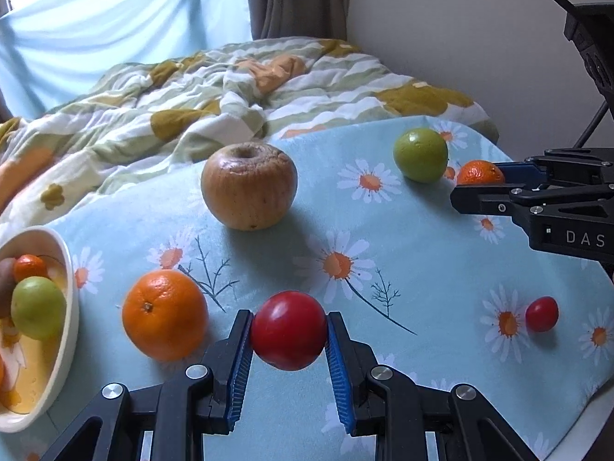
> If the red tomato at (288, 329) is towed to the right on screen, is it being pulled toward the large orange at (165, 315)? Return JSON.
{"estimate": "no"}
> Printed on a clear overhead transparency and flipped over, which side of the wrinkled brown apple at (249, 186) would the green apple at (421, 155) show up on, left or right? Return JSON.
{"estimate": "left"}
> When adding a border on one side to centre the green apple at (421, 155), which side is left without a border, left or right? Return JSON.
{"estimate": "left"}
